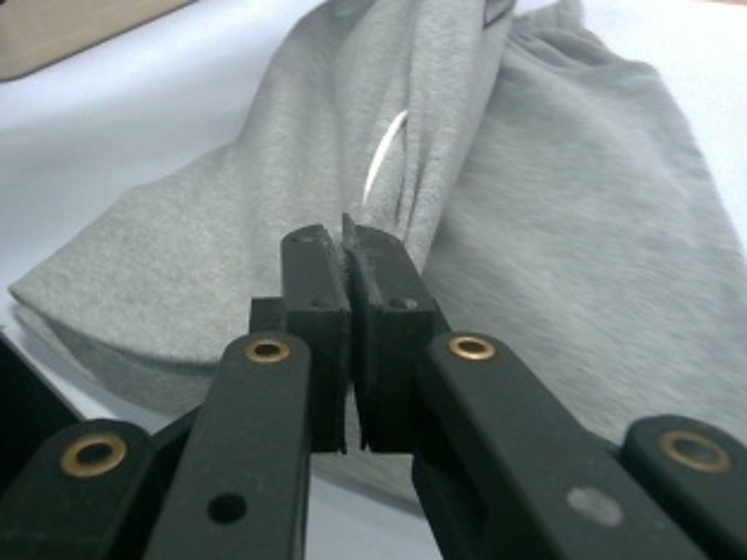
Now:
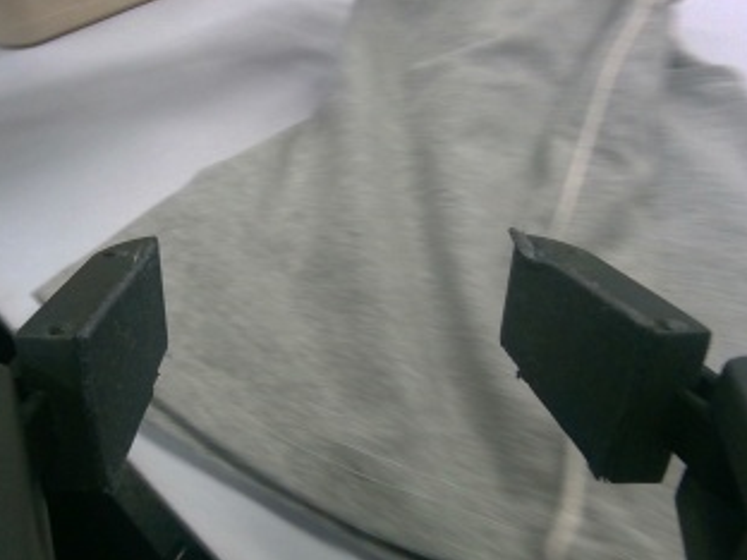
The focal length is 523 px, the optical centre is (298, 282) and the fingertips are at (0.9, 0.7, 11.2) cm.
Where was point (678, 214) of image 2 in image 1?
[588, 193]
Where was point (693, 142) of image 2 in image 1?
[609, 129]
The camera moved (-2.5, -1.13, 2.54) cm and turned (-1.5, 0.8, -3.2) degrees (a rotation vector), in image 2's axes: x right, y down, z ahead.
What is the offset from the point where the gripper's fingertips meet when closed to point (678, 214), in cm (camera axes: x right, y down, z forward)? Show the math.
Same point in image 1: (588, 193)
Lens distortion: small
With the camera's turn undone = (588, 193) rotated by (1.5, -0.8, 3.2) degrees = (585, 196)
Parallax in x = 585 − 678 = -93 px
Pixels from centre = 585 − 298 = 287 px
Depth = (focal length × move right − pixels from centre × move ahead) / parallax = (523 × (-2.5) − 287 × 2.54) / (-93) = (-1307.5 − 728.98) / (-93) = -2036.48 / (-93) = 21.9 cm
Right of the camera ≈ 16.1 cm
Down from the camera ≈ -2.9 cm
From the fingertips = (right, down, depth) − fingertips = (16.1, -2.9, 21.9) − (0.9, 0.7, 11.2) = (15.2, -3.6, 10.7) cm
Would the fingertips close on that exact spot? no
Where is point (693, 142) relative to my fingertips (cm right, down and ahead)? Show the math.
Same point in image 1: (609, 129)
Lens distortion: small
With the camera's turn undone = (609, 129) rotated by (1.5, -0.8, 3.2) degrees = (610, 133)
Parallax in x = 610 − 693 = -83 px
Pixels from centre = 610 − 298 = 312 px
Depth = (focal length × move right − pixels from centre × move ahead) / parallax = (523 × (-2.5) − 312 × 2.54) / (-83) = (-1307.5 − 792.48) / (-83) = -2099.98 / (-83) = 25.3 cm
Right of the camera ≈ 19.3 cm
Down from the camera ≈ -6.9 cm
From the fingertips = (right, down, depth) − fingertips = (19.3, -6.9, 25.3) − (0.9, 0.7, 11.2) = (18.4, -7.6, 14.1) cm
Would the fingertips close on that exact spot? no
